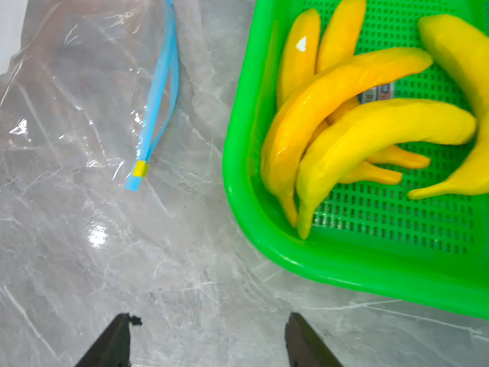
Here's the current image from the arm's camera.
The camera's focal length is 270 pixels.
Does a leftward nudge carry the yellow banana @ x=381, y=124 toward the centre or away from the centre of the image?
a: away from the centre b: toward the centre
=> b
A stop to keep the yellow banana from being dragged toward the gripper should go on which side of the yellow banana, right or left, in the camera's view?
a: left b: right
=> a
